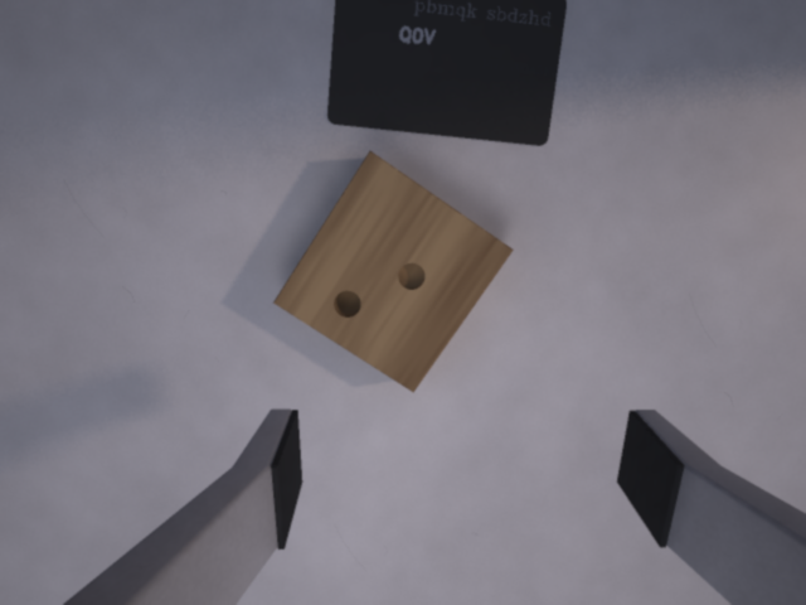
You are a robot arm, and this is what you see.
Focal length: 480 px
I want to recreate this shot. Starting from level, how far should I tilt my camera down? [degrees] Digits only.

81

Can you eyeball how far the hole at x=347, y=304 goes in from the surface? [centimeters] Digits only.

0.9

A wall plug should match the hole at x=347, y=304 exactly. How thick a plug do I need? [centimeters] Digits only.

1.0

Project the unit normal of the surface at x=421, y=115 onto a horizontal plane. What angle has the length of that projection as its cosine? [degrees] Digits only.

90

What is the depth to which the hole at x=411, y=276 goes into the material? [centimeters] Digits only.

0.5

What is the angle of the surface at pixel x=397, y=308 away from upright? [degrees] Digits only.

90

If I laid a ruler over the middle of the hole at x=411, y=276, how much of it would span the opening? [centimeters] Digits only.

1.0

